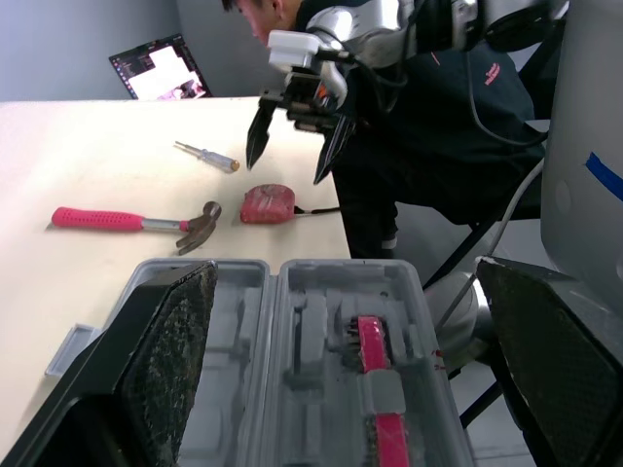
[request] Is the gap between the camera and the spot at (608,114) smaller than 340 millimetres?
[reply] yes
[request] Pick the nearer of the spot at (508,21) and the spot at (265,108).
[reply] the spot at (508,21)
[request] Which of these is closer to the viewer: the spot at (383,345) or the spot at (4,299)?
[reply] the spot at (383,345)
